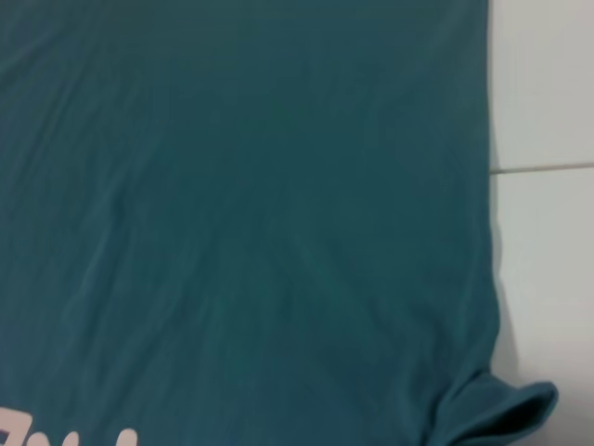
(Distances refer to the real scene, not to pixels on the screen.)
the point at [233, 260] ↔ the point at [286, 245] distance	34 mm
distance the point at [575, 130] to the point at [432, 86]	91 mm
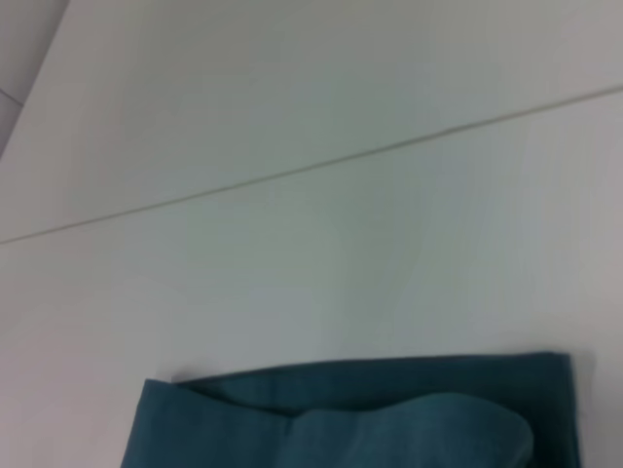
the point at [253, 120] ↔ the point at [485, 318] distance	250 mm
distance the point at [224, 162] to the point at [286, 262]	122 mm
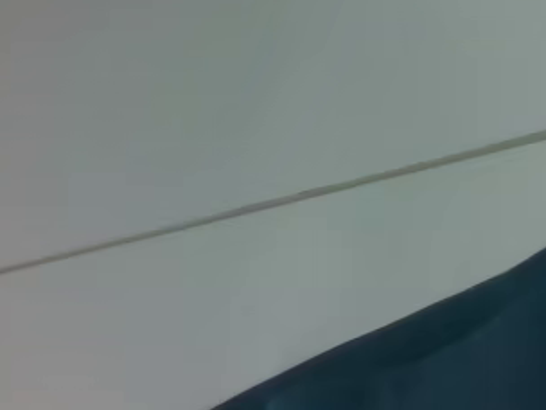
the point at [390, 279] ↔ the point at [29, 166] distance	231 mm
distance the point at [52, 85] to the point at [119, 184]	98 mm
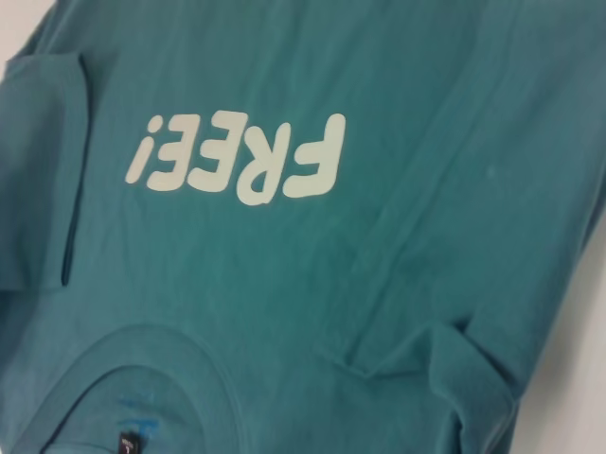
the point at [575, 41] ↔ the point at [569, 178] distance	65 mm
distance the point at [62, 60] to the point at [541, 143]	408 mm
